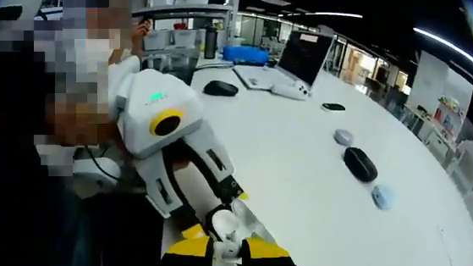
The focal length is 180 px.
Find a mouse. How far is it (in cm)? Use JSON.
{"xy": [219, 88], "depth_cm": 48.6}
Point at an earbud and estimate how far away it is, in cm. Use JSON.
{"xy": [228, 247], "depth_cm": 10.9}
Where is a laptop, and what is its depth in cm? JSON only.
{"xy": [295, 66], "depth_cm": 67.9}
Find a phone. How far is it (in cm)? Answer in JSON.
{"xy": [333, 107], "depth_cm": 52.7}
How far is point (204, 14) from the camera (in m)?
2.186
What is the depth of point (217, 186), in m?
0.172
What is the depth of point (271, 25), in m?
4.911
